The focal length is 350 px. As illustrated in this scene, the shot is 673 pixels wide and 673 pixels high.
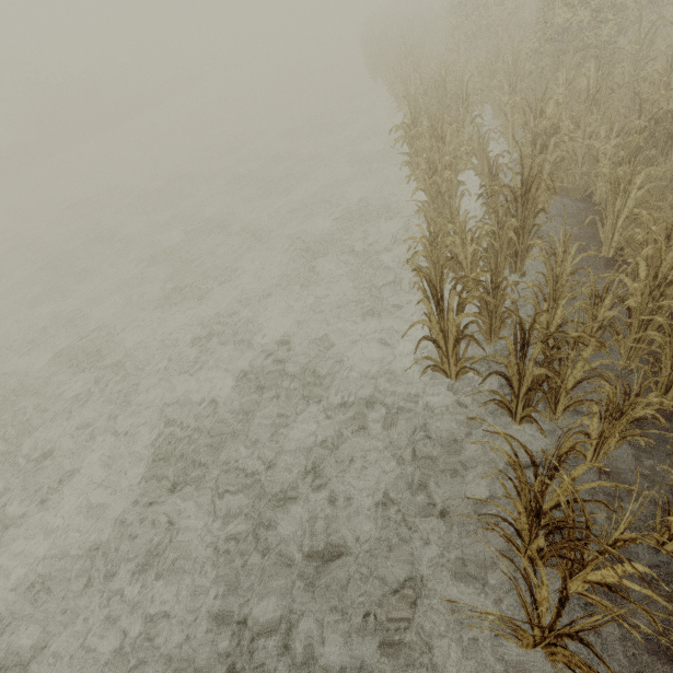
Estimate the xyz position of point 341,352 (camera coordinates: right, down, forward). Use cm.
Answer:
(9, 26, 562)

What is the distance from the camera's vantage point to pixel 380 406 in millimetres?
4740

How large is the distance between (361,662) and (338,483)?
5.15ft

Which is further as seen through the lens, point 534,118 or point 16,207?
point 16,207

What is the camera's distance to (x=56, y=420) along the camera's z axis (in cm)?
630

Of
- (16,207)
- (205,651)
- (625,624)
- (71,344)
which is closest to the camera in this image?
(625,624)

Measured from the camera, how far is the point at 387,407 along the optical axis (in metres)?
4.70

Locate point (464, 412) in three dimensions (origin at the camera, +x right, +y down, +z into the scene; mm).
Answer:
(1586, 936, 4349)

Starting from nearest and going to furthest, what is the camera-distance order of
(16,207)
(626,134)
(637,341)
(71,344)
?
(637,341)
(626,134)
(71,344)
(16,207)

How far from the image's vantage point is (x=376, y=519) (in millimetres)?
3778

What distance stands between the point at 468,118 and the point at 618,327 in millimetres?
6201

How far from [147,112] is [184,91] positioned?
706cm

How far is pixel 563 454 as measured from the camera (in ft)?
7.24

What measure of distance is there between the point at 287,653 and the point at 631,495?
138 inches

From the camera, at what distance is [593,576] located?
237 cm

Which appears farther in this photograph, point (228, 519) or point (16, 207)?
point (16, 207)

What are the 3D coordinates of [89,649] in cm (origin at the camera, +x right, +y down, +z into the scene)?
(-257, 326, 363)

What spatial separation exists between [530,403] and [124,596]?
4.95 meters

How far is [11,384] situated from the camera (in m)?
7.53

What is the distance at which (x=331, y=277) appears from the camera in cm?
720

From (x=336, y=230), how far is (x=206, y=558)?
277 inches

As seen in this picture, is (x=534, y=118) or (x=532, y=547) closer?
(x=532, y=547)

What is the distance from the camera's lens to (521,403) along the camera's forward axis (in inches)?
143
